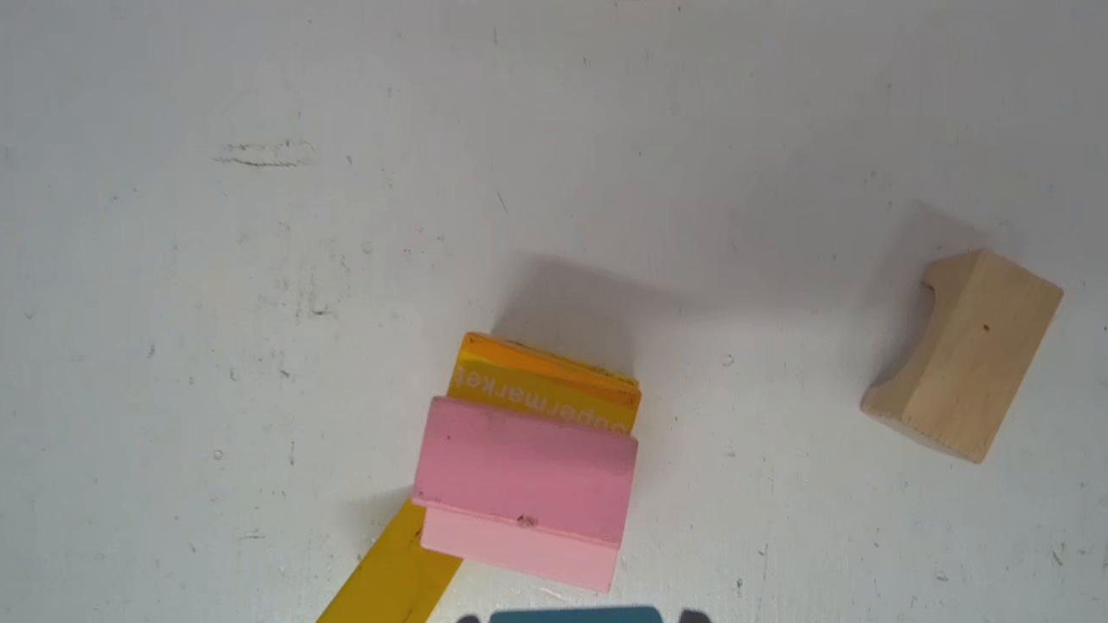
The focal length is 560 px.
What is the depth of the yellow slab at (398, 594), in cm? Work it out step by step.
True span ≈ 2.9 cm
Opposite edges: (359, 565), (429, 617)
Apparent span = √((429 - 359)² + (617 - 565)²) = 87 px
Depth = focal length × true span / apparent span = 560 × 2.9 / 87 = 18.7 cm
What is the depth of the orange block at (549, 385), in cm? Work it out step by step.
True span ≈ 5.7 cm
Opposite edges: (455, 363), (639, 406)
Apparent span = √((639 - 455)² + (406 - 363)²) = 189 px
Depth = focal length × true span / apparent span = 560 × 5.7 / 189 = 16.9 cm
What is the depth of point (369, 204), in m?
0.219
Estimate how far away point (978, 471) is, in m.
0.208
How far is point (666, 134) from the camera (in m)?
0.215
